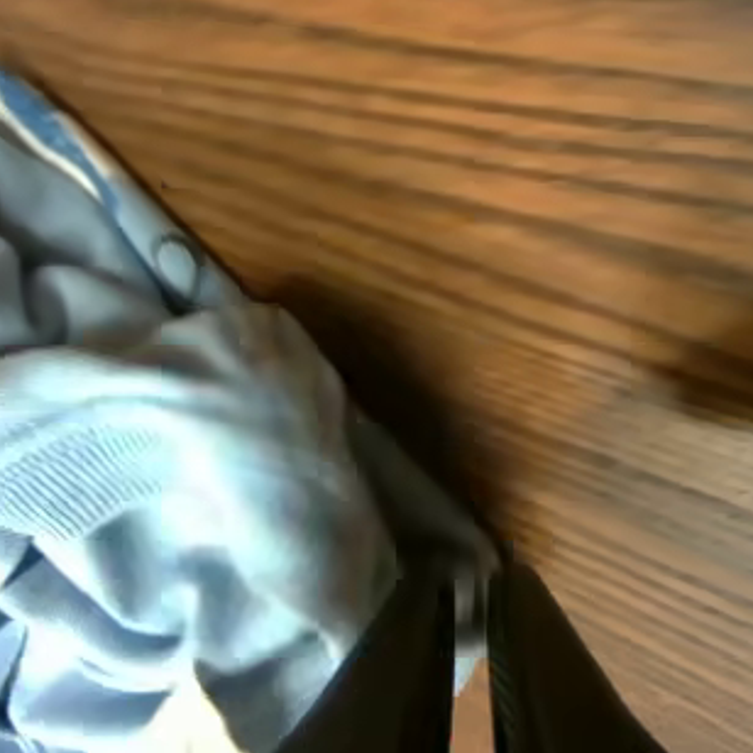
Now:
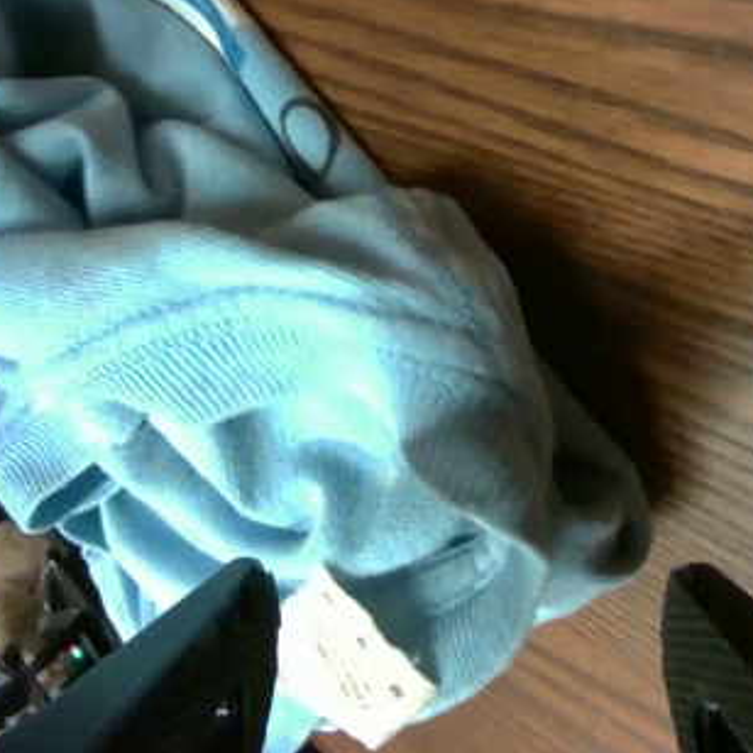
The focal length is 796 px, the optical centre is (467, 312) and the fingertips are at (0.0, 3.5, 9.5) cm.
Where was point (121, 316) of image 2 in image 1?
out of view
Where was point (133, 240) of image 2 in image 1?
[3, 368]
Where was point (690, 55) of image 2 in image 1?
[523, 227]
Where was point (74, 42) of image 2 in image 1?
out of view
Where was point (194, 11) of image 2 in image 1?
[73, 166]
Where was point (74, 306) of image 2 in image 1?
out of view
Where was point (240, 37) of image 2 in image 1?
[113, 185]
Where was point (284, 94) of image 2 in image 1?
[154, 231]
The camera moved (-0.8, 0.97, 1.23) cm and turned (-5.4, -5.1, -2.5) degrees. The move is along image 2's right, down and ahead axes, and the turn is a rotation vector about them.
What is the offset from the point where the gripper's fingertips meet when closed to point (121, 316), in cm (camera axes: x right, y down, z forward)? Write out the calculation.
Same point in image 1: out of view, so can't triangulate
Depth by eye ~ 11.4 cm
Right of the camera = (x - centre x) * depth / focal length = (121 - 467) * 11.4 / 796 = -5.0 cm
Down from the camera = (y - centre y) * depth / focal length = (316 - 312) * 11.4 / 796 = 0.1 cm
Offset = (right, down, depth) - fingertips = (-5.0, 0.1, 11.4) - (0.0, 3.5, 9.5) = (-5.0, -3.4, 1.9) cm
Between the fingers? no
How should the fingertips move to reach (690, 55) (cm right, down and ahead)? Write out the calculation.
Same point in image 1: (523, 227)
Lens distortion: small
Corrected for the turn = (523, 227) rotated by (5.4, 5.1, 2.5) degrees = (602, 153)
Shift in y = 153 - 55 = 98 px
Pixels from centre = 153 - 312 = -159 px
Depth = (focal length * move down - pixels from centre * move ahead) / shift = (796 * 0.97 - (-159) * 1.23) / 98 = (772.12 - (-195.57)) / 98 = 967.69 / 98 = 9.9 cm
Right of the camera = (x - centre x) * depth / focal length = (690 - 467) * 9.9 / 796 = 2.8 cm
Down from the camera = (y - centre y) * depth / focal length = (55 - 312) * 9.9 / 796 = -3.2 cm
Offset = (right, down, depth) - fingertips = (2.8, -3.2, 9.9) - (0.0, 3.5, 9.5) = (2.8, -6.7, 0.4) cm
Between the fingers? no
